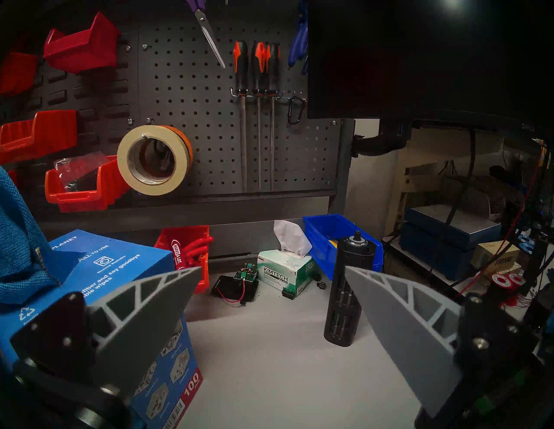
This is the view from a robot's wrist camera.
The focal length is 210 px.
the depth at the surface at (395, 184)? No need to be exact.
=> About 29 inches from the camera.
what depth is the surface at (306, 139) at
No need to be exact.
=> Roughly 20 inches from the viewpoint.
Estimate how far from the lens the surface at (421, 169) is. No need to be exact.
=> Depth: 28 inches.
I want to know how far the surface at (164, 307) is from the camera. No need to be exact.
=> The depth is 3 inches.
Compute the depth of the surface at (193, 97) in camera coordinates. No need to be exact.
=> Roughly 16 inches.
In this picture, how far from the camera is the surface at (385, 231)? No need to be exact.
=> 32 inches.
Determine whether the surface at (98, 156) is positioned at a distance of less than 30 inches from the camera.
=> yes
